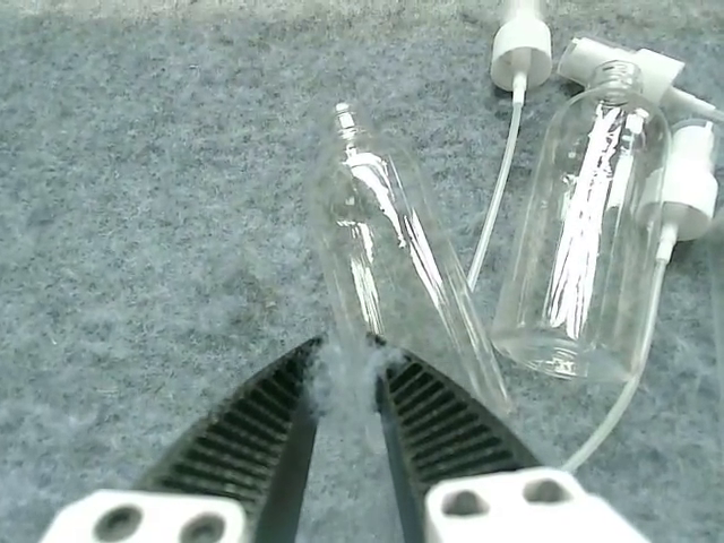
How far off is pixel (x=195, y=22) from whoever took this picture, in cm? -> 22.4 cm
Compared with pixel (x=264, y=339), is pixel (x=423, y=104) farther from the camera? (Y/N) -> Y
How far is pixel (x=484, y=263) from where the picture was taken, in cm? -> 18.4 cm
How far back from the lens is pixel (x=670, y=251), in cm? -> 17.5 cm
